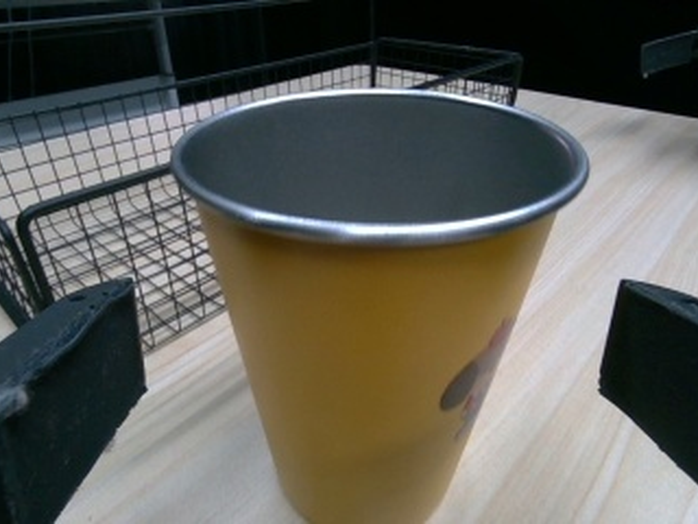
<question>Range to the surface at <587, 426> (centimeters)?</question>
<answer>17.7 cm</answer>
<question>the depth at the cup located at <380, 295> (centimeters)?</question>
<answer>7.9 cm</answer>
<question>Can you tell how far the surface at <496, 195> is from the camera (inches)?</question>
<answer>4.9 in</answer>
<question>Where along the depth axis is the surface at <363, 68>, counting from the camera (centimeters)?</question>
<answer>70.9 cm</answer>
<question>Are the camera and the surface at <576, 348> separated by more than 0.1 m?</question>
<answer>yes</answer>
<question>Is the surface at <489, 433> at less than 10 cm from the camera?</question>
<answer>no</answer>
